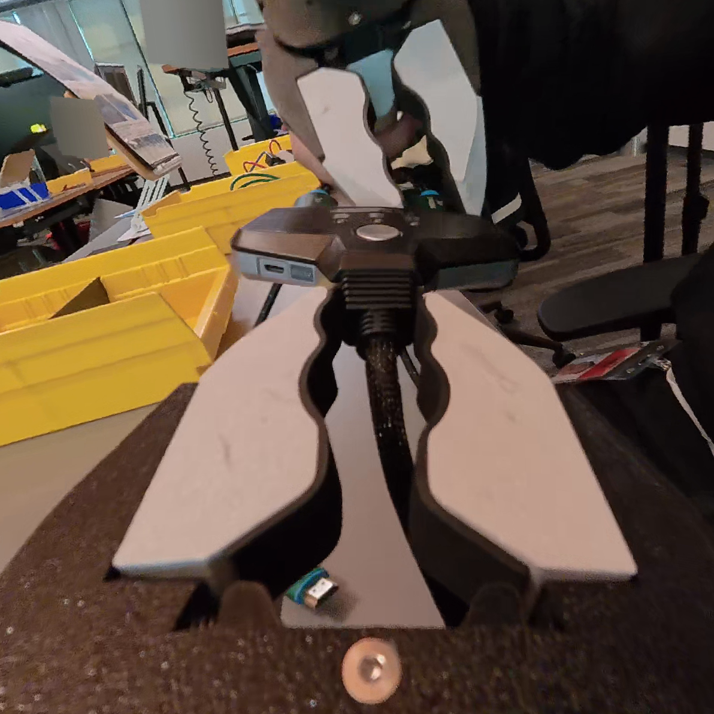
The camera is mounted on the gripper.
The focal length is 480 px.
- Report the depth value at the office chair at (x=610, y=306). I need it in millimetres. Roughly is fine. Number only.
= 448
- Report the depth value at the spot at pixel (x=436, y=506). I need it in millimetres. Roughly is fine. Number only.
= 71
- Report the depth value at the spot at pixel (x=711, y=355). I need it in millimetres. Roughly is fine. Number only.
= 283
